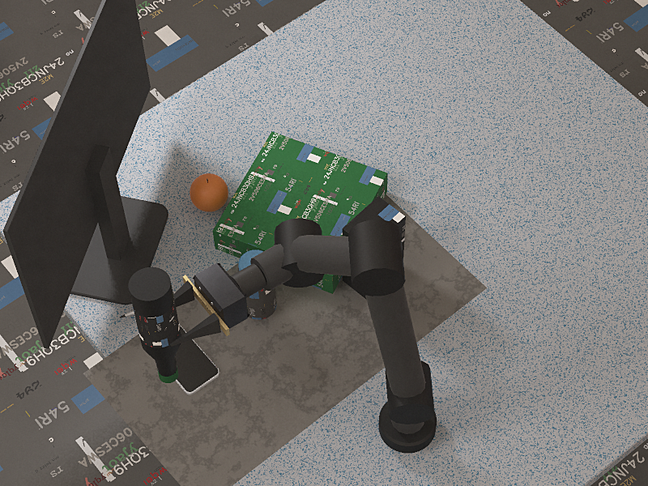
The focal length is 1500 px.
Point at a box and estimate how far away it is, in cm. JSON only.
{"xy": [296, 193], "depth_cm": 270.3}
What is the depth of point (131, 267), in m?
2.68
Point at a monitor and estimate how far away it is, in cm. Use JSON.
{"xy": [87, 181], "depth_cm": 249.7}
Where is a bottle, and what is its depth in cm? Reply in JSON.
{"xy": [156, 318], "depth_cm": 212.5}
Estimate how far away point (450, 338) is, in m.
2.61
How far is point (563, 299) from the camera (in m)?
2.65
